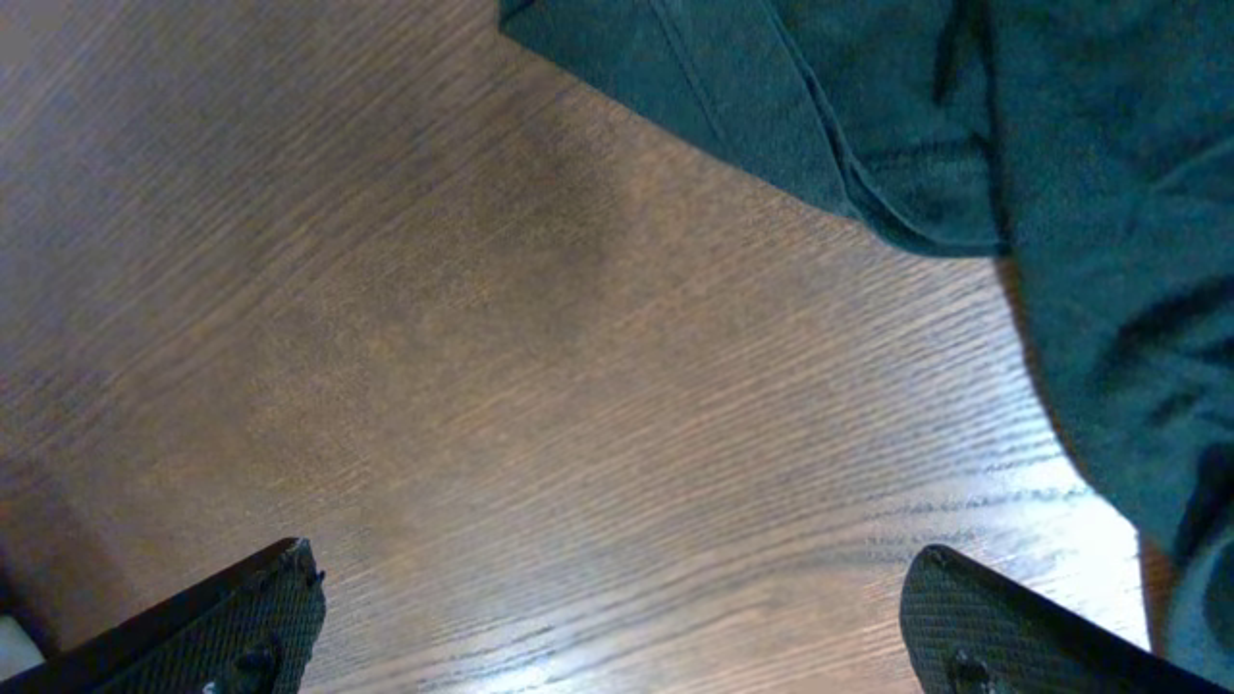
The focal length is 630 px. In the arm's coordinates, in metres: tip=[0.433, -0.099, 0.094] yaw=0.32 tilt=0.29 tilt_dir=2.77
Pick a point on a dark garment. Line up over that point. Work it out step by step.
Dark garment: at (1080, 193)
Spot straight below the gripper: (689, 382)
Error right in the image ≈ 0.094 m
Error up in the image ≈ 0.056 m
Image right, in the arm's axes = (cos(yaw), sin(yaw)) = (cos(0.32), sin(0.32)) = (0.949, 0.315)
Image up, in the arm's axes = (-sin(yaw), cos(yaw)) = (-0.315, 0.949)
Move = error right × image right + error up × image up = 0.094 × (0.949, 0.315) + 0.056 × (-0.315, 0.949) = (0.072, 0.083) m
Target = tip + move = (0.433, -0.099) + (0.072, 0.083) = (0.505, -0.016) m
Length of the move = √(0.072² + 0.083²) = 0.110 m
Lined up already (within 0.02 m)? 0.110 ≥ 0.02, so no
